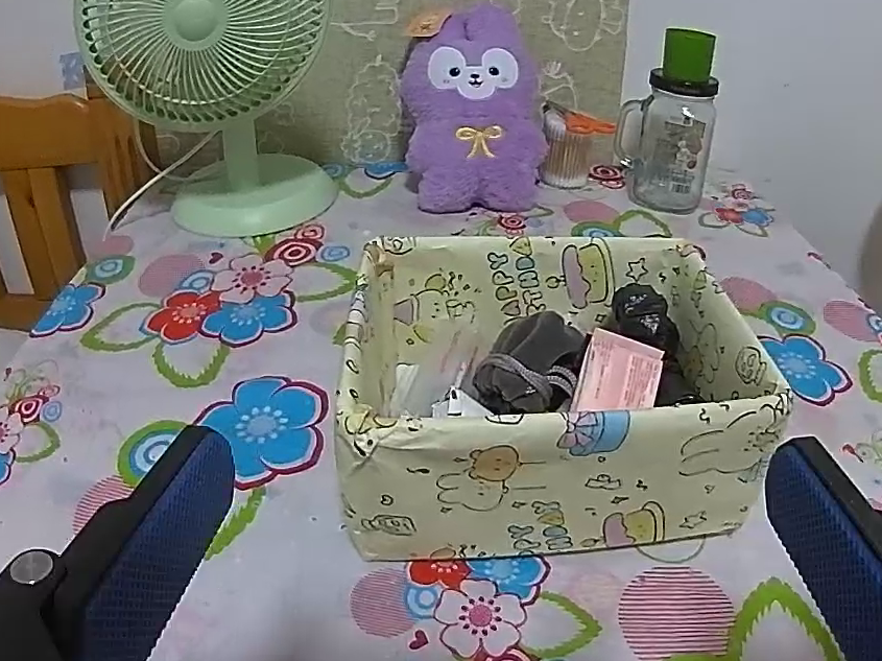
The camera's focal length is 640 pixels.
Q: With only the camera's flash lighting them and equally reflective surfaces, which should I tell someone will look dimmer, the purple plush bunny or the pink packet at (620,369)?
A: the purple plush bunny
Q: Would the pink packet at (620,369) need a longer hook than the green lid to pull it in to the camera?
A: no
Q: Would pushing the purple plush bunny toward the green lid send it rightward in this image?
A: yes
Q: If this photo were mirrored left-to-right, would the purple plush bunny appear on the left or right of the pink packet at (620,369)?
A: right
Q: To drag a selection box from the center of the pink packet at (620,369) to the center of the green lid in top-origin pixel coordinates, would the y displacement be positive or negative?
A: negative
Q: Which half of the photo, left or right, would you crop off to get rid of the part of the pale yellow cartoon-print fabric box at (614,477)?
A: right
